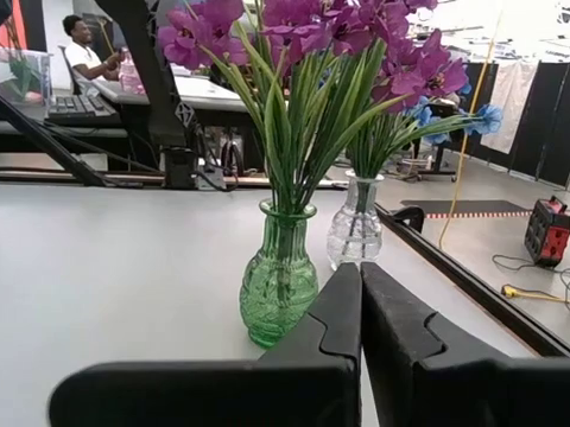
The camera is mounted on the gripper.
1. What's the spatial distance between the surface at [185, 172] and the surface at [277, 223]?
464 mm
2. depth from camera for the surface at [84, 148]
968 mm
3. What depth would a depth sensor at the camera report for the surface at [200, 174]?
795 mm
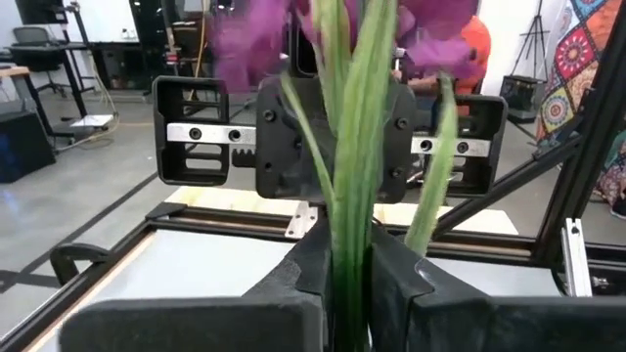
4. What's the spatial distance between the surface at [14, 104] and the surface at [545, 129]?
4842 mm
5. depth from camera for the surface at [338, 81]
90 mm
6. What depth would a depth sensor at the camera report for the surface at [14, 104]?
2737 mm
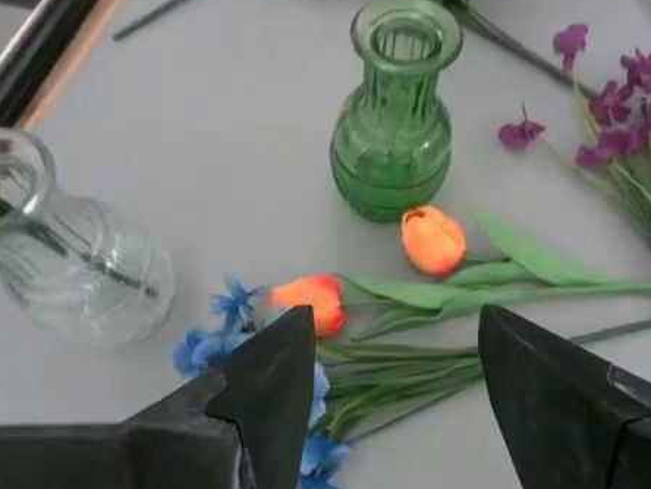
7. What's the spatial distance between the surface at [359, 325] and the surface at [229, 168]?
147 mm
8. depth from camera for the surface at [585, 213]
317 mm
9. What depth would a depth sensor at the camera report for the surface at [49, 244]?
201 mm
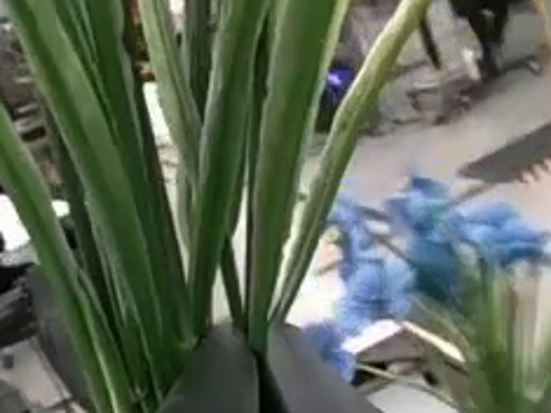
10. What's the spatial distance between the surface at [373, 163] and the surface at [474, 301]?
4319 mm
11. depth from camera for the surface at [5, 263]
363 mm
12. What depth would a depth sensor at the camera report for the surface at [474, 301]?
326 mm
